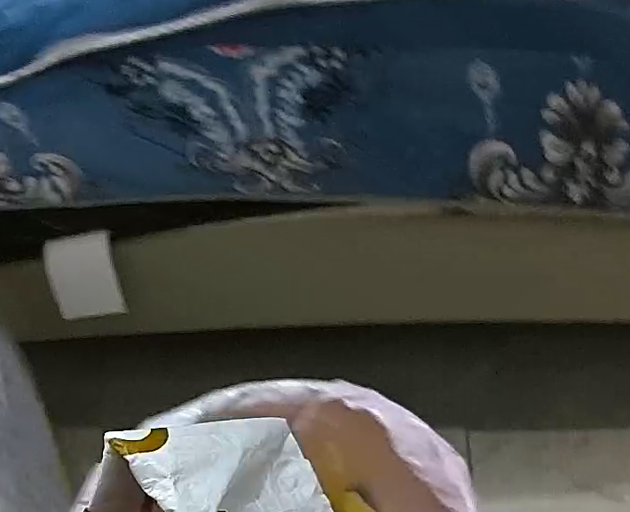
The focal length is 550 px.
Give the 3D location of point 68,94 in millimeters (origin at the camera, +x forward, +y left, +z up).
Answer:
(442, 207, 155)

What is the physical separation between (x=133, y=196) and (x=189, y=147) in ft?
0.279

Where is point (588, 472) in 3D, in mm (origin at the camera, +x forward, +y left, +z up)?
(604, -366, -245)

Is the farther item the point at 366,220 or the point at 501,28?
the point at 366,220

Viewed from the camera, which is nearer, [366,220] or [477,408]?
[366,220]

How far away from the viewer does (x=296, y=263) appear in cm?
59.4

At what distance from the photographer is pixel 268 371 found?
776mm

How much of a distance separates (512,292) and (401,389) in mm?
218

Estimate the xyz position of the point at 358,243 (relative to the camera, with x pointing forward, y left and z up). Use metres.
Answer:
(0.576, -0.046, 0.014)

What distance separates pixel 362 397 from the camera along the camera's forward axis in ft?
1.236

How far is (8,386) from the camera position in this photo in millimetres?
440

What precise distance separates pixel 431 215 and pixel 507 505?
0.345 m

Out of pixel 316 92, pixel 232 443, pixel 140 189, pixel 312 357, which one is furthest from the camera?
pixel 312 357

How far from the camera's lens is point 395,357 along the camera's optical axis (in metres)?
0.783

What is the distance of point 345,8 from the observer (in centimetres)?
40.6

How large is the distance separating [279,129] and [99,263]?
0.840 feet

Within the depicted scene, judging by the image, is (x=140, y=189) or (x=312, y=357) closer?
(x=140, y=189)

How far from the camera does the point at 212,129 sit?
1.547ft

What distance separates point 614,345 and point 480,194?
0.456 meters

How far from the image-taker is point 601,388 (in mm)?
709

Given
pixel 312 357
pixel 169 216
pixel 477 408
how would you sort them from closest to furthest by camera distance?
pixel 169 216
pixel 477 408
pixel 312 357

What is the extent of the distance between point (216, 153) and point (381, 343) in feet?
1.415

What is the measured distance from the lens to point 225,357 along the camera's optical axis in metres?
0.805
